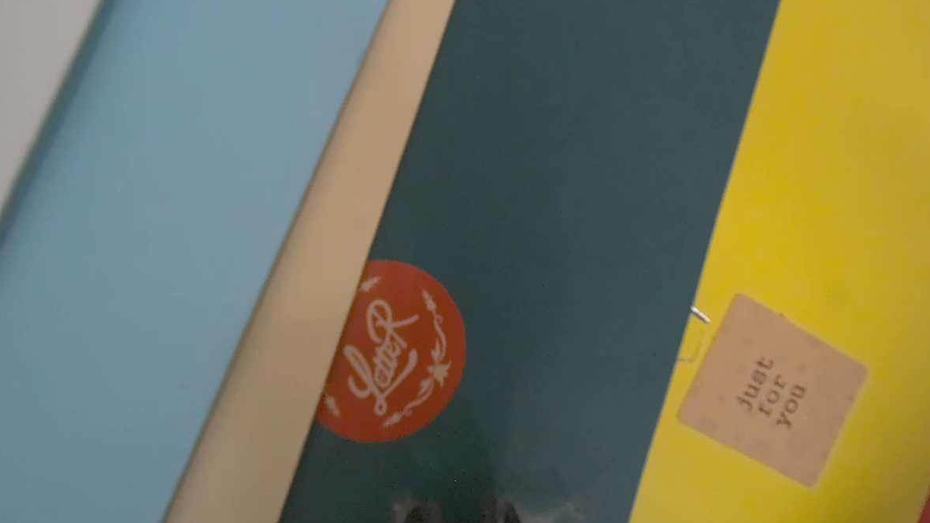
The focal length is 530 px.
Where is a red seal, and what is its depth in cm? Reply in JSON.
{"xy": [399, 361], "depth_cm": 8.9}
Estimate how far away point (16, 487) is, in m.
0.076
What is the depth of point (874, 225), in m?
0.111
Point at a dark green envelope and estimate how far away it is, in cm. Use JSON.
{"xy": [567, 161], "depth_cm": 9.5}
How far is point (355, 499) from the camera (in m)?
0.089
